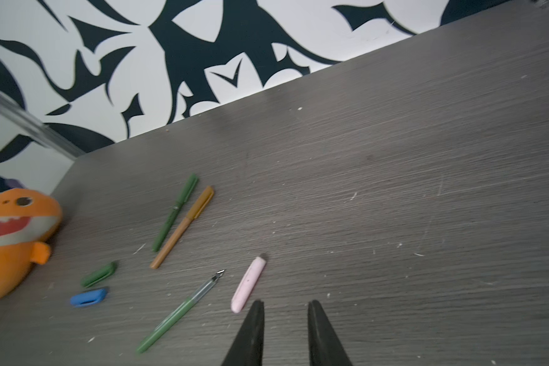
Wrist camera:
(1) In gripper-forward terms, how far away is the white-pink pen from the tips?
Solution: 11.3cm
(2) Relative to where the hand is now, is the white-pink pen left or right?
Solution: left
